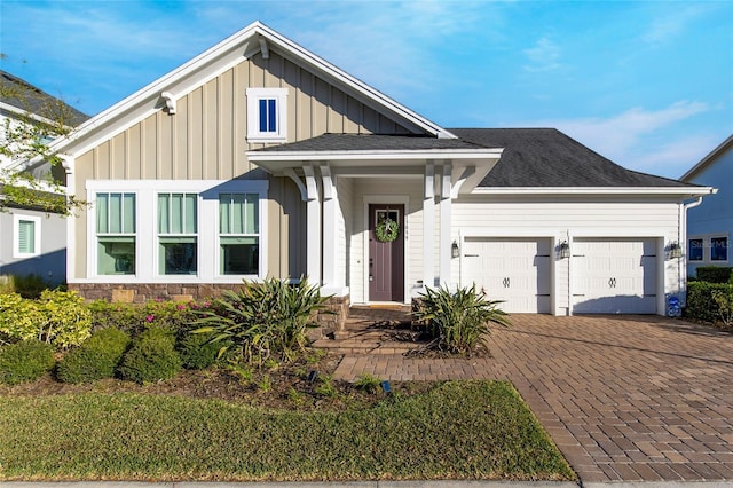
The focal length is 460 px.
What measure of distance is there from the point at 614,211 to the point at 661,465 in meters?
9.17

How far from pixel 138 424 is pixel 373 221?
743cm

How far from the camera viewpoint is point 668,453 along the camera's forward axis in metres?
3.81

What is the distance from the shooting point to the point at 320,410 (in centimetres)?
477

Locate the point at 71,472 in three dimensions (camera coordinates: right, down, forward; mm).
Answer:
(-2254, 1746, 3494)

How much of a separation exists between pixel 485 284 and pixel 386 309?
3.24m

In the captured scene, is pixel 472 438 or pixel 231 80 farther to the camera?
pixel 231 80

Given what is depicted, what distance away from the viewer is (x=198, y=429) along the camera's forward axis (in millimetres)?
4262

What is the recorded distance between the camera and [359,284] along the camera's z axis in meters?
10.9

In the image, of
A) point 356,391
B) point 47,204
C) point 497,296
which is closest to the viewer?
point 356,391

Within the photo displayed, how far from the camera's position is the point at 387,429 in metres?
4.20

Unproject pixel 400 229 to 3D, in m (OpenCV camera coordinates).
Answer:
(0.81, -0.34, 10.98)

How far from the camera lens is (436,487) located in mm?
3293

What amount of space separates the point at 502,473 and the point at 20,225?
1519cm

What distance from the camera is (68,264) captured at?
9.35 metres

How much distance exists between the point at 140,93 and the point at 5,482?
296 inches

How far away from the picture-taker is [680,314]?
37.3ft

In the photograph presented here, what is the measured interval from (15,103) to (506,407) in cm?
1598

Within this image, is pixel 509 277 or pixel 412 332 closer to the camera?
pixel 412 332

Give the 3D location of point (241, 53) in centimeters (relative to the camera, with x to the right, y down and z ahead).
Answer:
(-253, -385, 923)

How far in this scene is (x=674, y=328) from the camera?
977cm

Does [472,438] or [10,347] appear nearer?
[472,438]

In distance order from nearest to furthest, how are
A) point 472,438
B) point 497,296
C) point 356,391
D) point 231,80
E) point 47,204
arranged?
point 472,438 < point 356,391 < point 47,204 < point 231,80 < point 497,296
